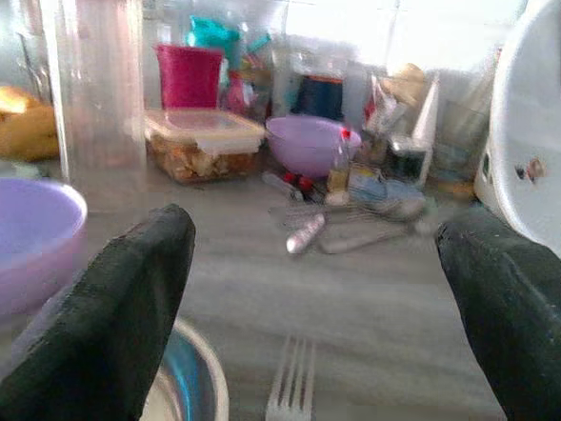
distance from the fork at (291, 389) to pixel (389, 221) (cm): 26.9
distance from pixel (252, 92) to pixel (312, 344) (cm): 50.1
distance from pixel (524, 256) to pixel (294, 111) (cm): 61.9
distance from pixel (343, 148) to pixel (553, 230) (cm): 24.3
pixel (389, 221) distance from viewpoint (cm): 44.0
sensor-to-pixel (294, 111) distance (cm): 66.2
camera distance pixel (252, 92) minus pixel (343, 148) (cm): 16.3
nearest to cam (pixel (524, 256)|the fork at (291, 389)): pixel (524, 256)
